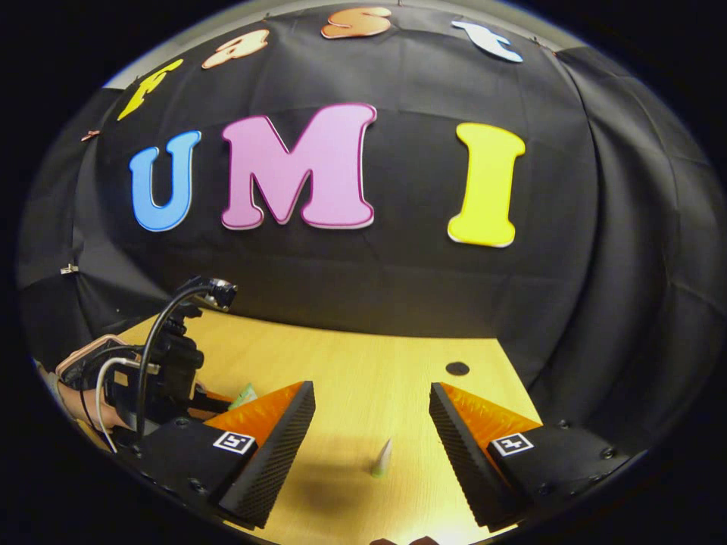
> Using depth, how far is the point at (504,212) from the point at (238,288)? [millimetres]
691 millimeters
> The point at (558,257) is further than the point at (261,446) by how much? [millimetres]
403 millimeters
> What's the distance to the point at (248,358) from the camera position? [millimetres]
489 millimeters
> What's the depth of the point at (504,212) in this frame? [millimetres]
448 millimeters
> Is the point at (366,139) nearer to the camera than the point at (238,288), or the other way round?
the point at (366,139)
